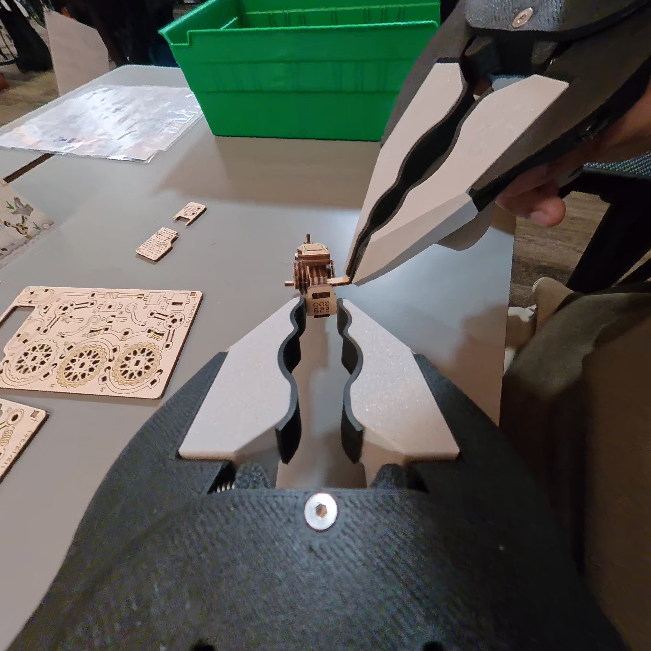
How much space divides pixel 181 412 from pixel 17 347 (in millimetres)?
240

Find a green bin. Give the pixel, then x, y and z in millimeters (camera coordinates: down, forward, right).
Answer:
(299,71), at (-269, 289, -27)

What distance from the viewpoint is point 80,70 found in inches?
70.02

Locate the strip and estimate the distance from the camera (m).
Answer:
[338, 280], 0.152 m

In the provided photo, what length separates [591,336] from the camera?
19.2cm

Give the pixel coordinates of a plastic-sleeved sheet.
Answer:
(102, 119)

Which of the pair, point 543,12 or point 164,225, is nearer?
point 543,12

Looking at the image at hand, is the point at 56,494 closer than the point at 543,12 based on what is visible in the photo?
No

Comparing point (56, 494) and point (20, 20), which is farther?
point (20, 20)

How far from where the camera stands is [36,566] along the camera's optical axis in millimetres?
140

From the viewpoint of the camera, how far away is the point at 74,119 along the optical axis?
17.03 inches

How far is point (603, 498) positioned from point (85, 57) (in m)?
2.95

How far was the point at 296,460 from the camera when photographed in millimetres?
159

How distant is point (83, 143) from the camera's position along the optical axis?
388 millimetres

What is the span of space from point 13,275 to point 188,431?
1.070 feet

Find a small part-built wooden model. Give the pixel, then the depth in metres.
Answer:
(312, 269), 0.153 metres

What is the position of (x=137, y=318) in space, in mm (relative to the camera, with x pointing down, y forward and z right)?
(-6, 217, -150)

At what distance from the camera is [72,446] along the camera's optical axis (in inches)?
6.71

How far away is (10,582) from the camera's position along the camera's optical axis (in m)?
0.14

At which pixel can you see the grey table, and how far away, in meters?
[247, 197], 0.296 meters

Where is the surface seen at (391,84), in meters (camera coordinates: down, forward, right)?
(-0.249, 0.283, 0.069)

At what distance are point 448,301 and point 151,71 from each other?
719 millimetres
